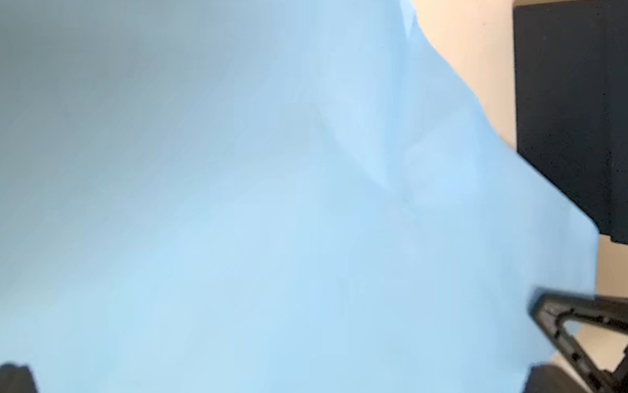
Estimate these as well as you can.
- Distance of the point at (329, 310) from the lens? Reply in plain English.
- Approximately 222 millimetres.
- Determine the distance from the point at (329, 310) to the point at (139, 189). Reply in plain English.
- Just about 99 millimetres.
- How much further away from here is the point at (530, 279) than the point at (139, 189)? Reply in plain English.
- Roughly 154 millimetres farther from the camera.
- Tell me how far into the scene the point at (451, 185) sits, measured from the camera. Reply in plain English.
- 277 millimetres.
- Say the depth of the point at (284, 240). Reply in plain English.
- Roughly 199 millimetres from the viewpoint.
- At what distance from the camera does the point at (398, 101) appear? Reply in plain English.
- It's 239 millimetres away.
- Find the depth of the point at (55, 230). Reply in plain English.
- 140 millimetres or so.
